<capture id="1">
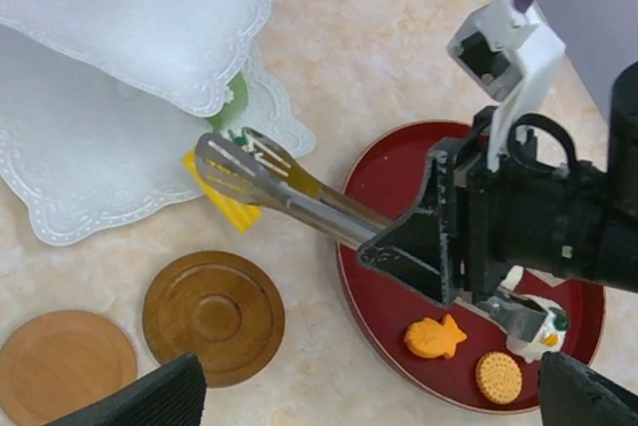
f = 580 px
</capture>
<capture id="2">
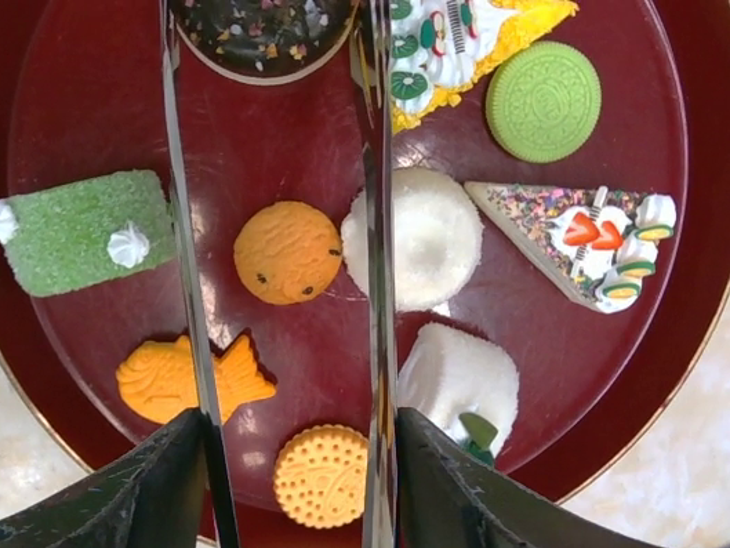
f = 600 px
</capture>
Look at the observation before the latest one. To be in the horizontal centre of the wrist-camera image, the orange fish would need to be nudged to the left.
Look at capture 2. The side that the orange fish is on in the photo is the left.
